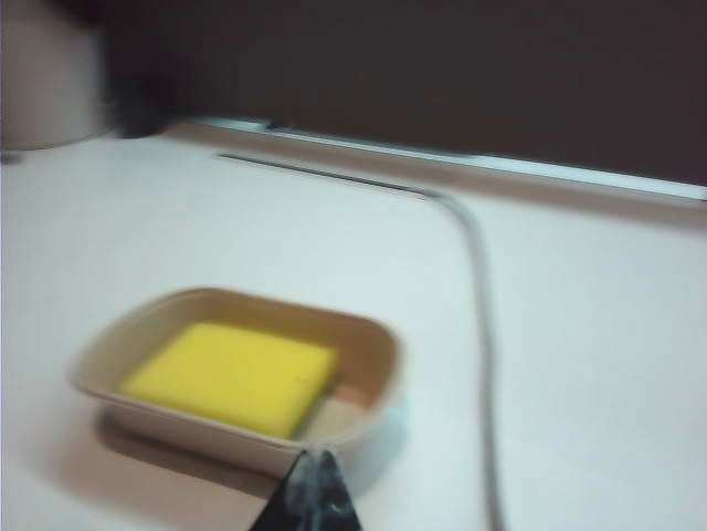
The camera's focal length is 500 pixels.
- How far from the camera would you say the surface at column 545, row 478 is?
- 0.268 m
- Distance from camera: which is greater, the surface at column 270, row 19 or the surface at column 114, row 401?
- The surface at column 270, row 19
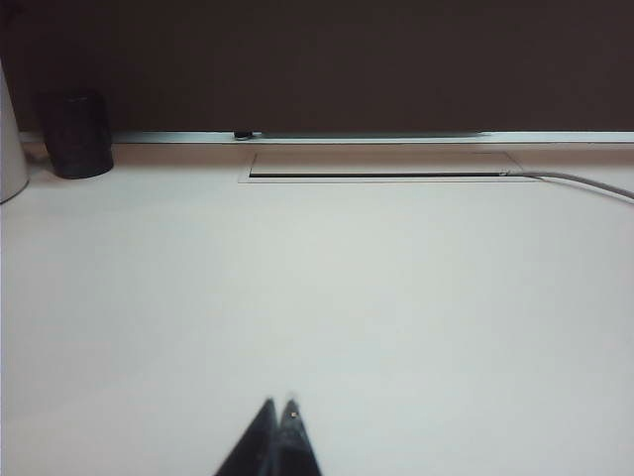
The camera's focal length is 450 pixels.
- How far from the camera would you say the surface at column 420, row 338 is?
- 0.332 m
- Distance from camera: which is greater, the surface at column 32, row 442 or the surface at column 563, row 154?
- The surface at column 563, row 154
